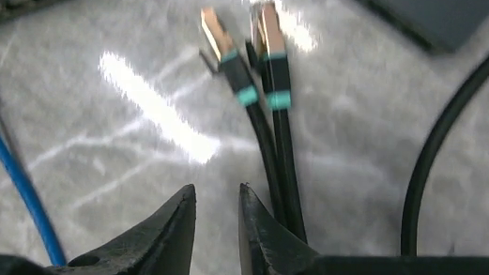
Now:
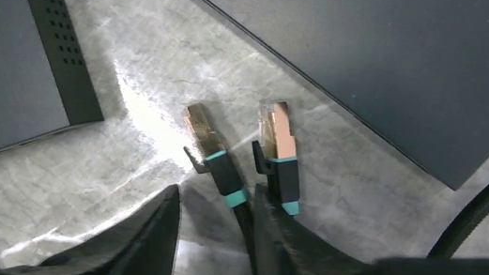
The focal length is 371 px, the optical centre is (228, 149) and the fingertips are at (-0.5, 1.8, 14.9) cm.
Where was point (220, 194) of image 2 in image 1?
[233, 91]
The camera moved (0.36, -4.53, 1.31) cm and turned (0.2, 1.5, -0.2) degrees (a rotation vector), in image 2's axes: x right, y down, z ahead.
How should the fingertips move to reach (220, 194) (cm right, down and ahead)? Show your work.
In image 1: (233, 91)
Lens distortion: small
Without the rotation = (233, 91) rotated by (-0.2, -1.5, 0.2) degrees = (223, 92)
Disparity in y = 92 - 194 = -102 px
Pixels from centre = 92 - 149 = -57 px
Depth = (focal length · move down - pixels from centre · move ahead) / disparity = (371 · (-4.53) - (-57) · 1.31) / (-102) = (-1680.63 - (-74.67)) / (-102) = -1605.96 / (-102) = 15.7 cm
Right of the camera = (x - centre x) · depth / focal length = (220 - 228) · 15.7 / 371 = -0.3 cm
Down from the camera = (y - centre y) · depth / focal length = (194 - 149) · 15.7 / 371 = 1.9 cm
From the fingertips = (right, down, depth) - fingertips = (-0.3, 1.9, 15.7) - (-0.5, 1.8, 14.9) = (0.2, 0.1, 0.8) cm
Would closing now pinch that exact spot? yes
